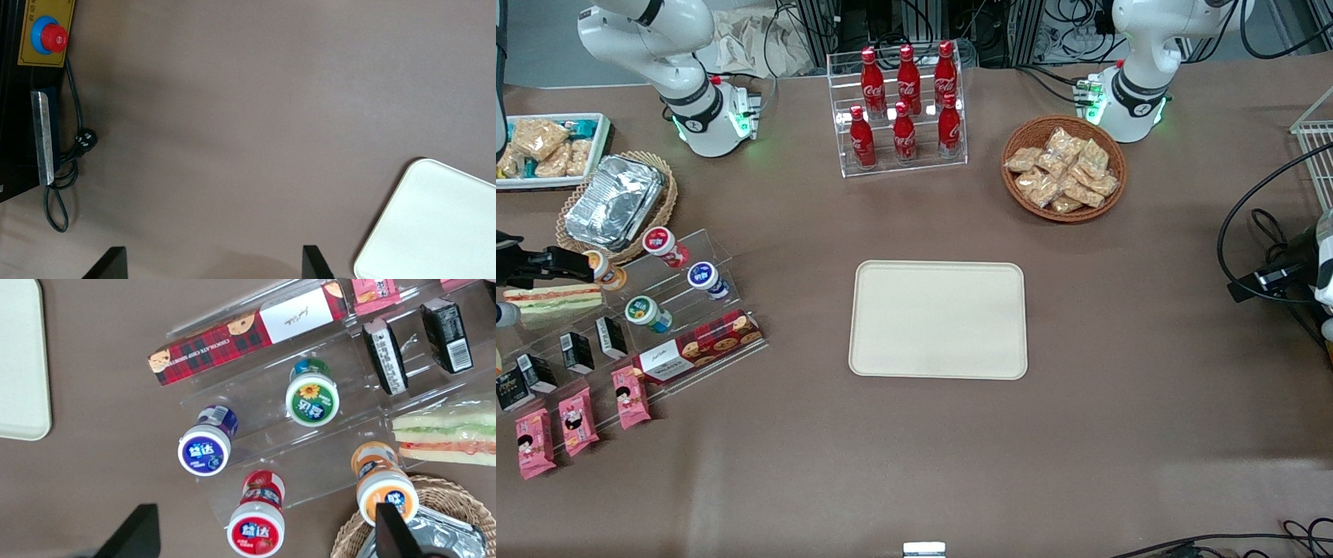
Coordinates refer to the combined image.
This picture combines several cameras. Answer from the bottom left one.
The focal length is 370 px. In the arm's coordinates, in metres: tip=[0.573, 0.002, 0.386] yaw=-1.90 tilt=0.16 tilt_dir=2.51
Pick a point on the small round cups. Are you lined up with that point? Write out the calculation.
Small round cups: pixel (256, 525)
Where the gripper would land: (300, 344)
Offset right in the picture ~ -0.036 m
Offset up in the picture ~ -0.136 m
Picture right, in the arm's axes = (cos(yaw), sin(yaw)) = (cos(-1.90), sin(-1.90)) = (-0.323, -0.946)
Picture up, in the arm's axes = (-sin(yaw), cos(yaw)) = (0.946, -0.323)
Move = offset right * picture right + offset up * picture up = -0.036 * (-0.323, -0.946) + (-0.136) * (0.946, -0.323) = (-0.117, 0.078) m
Goal = tip + move = (0.573, 0.002) + (-0.117, 0.078) = (0.456, 0.080) m
Distance to move = sqrt((-0.117)**2 + 0.078**2) = 0.141 m
Lined up (within 0.02 m)? 0.141 >= 0.02, so no
